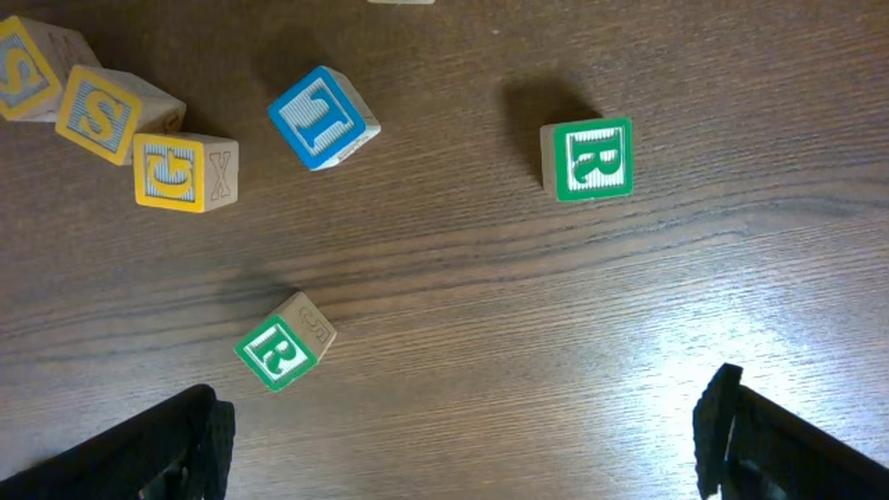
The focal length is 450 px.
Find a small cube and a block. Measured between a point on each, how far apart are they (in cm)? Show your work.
Small cube: pixel (285, 346), depth ≈ 20.6 cm
Block: pixel (184, 161), depth ≈ 18.6 cm
Offset in the image plane ≈ 8.8 cm
Depth offset = 20.6 - 18.6 = 2.0 cm
Straight-line distance = sqrt(offset in the image plane^2 + depth offset^2) = sqrt(8.8^2 + 2.0^2) = 9.0 cm
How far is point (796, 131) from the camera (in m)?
0.20
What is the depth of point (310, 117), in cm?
18.0
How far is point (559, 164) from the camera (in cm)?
17.8
